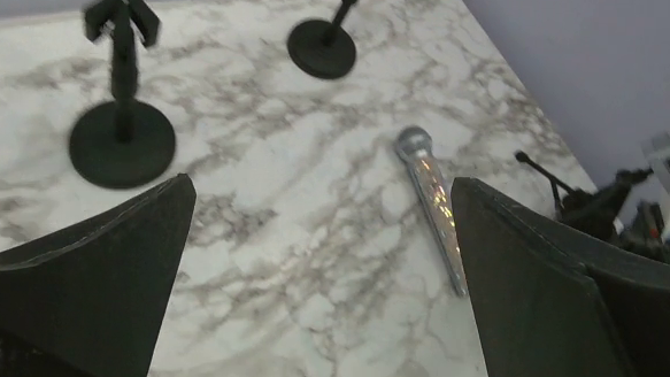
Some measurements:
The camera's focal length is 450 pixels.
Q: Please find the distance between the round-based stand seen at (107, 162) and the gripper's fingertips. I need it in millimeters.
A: 404 mm
